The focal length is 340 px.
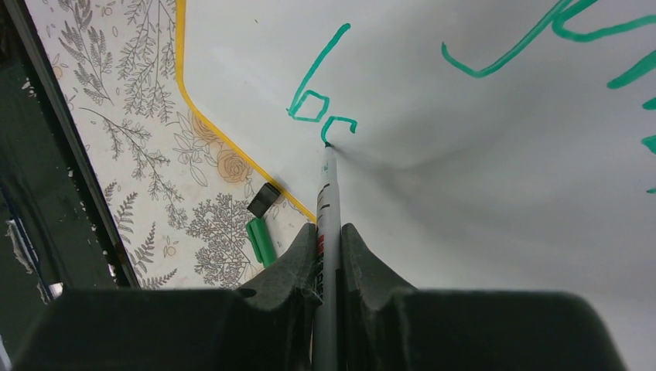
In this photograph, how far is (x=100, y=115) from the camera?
274mm

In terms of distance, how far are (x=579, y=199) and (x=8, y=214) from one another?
1.320ft

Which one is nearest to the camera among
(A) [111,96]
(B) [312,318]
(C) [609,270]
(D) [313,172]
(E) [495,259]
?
(B) [312,318]

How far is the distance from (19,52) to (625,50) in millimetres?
393

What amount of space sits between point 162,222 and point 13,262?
13.8cm

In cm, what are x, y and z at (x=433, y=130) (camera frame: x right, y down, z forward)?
(4.4, -2.5, 14.4)

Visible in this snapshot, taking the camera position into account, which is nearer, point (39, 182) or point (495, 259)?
point (495, 259)

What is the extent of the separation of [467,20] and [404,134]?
5.4 cm

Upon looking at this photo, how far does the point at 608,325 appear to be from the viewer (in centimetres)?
15.3

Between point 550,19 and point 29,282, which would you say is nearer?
point 550,19

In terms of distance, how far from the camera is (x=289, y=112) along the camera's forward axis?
18.7 cm

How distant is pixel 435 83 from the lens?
0.131 m

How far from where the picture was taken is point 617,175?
4.48 inches

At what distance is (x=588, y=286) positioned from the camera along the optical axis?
147 millimetres

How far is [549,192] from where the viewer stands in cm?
13.1

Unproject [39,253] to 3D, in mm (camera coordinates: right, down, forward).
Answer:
(-253, 56, 286)

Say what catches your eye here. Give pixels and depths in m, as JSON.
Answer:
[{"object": "green cap", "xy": [261, 241], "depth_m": 0.262}, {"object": "marker", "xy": [328, 193], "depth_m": 0.148}]

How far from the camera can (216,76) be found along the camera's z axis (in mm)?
203
